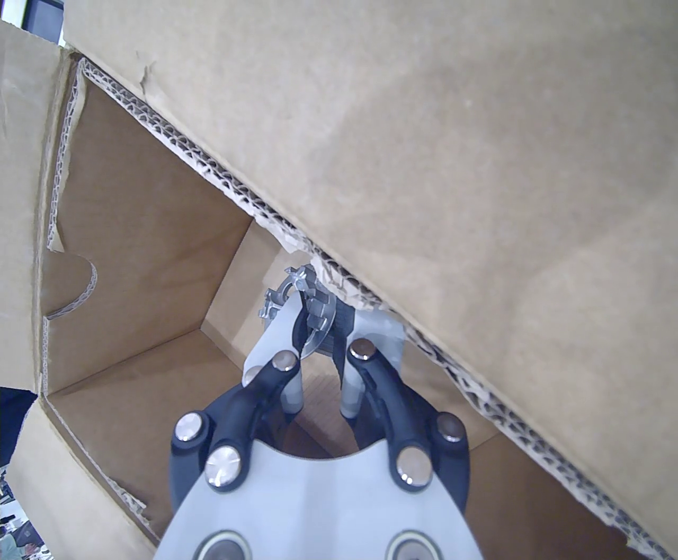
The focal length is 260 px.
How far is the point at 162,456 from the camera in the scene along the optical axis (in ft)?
0.599

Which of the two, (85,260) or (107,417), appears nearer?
(85,260)

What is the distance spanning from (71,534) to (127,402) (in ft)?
0.310

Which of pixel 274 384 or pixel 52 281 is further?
pixel 52 281

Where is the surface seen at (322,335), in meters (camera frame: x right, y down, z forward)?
(-0.006, 0.026, 0.121)

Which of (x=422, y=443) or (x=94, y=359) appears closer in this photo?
(x=422, y=443)

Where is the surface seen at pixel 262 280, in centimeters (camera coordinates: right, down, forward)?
(-7.2, 0.1, 25.8)

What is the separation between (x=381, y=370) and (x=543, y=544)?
0.541ft

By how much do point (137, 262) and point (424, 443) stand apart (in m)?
0.195

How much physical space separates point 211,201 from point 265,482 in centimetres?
18.5

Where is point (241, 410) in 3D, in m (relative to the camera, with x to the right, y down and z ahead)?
(-0.026, 0.036, 0.070)

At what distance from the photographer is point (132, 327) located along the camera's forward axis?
0.201 metres

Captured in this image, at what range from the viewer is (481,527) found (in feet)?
0.532

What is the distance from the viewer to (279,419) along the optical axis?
82 mm

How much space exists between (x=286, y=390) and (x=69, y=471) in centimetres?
19.9

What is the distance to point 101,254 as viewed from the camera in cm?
14.3

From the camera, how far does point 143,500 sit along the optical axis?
158 mm

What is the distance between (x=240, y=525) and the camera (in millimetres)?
52

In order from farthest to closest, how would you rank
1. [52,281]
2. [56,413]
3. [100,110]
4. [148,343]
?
[148,343]
[56,413]
[52,281]
[100,110]

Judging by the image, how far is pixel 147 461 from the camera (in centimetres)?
17.5

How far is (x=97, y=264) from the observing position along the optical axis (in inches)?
5.67

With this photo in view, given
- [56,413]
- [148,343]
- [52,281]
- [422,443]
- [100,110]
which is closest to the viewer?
[422,443]

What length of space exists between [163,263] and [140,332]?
0.234ft
